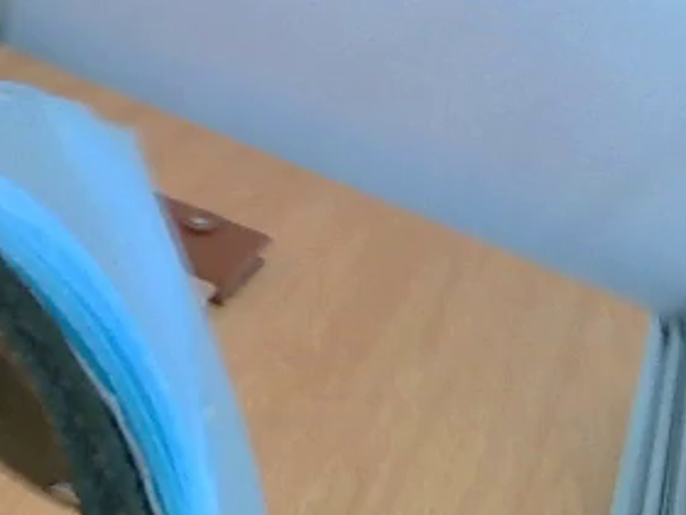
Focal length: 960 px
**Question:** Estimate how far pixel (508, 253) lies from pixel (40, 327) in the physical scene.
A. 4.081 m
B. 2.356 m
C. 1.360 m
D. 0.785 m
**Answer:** D.

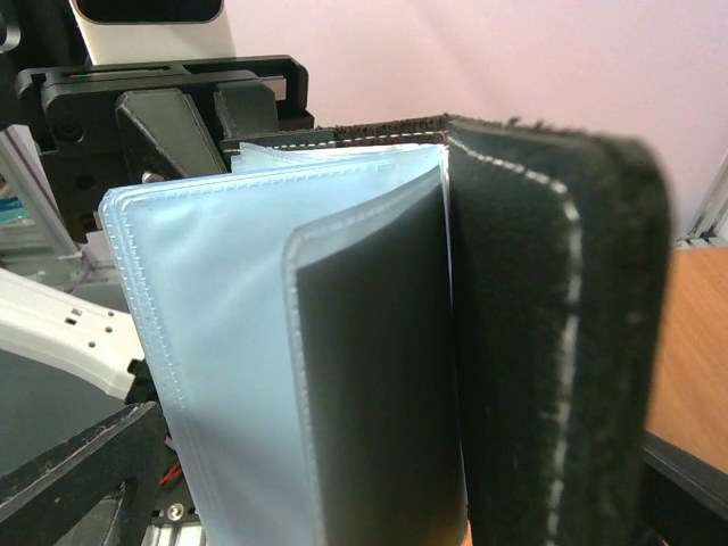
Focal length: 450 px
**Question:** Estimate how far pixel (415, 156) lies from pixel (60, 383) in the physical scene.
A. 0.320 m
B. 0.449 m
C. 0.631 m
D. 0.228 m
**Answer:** C.

